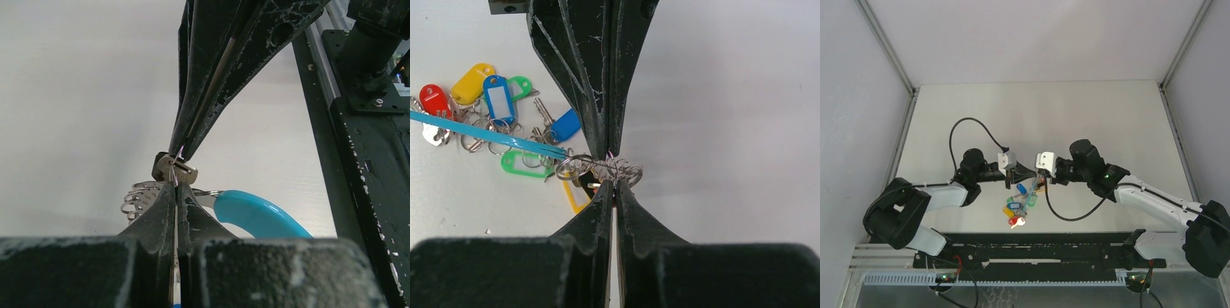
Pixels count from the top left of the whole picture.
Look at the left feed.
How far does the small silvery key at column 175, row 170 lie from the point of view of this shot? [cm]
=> roughly 15.4 cm
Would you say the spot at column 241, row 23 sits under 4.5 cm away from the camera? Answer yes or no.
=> no
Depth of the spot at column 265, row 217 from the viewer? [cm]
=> roughly 14.5 cm
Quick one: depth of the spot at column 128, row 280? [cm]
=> roughly 3.1 cm
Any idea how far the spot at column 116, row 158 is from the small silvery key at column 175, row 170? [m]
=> roughly 0.197 m
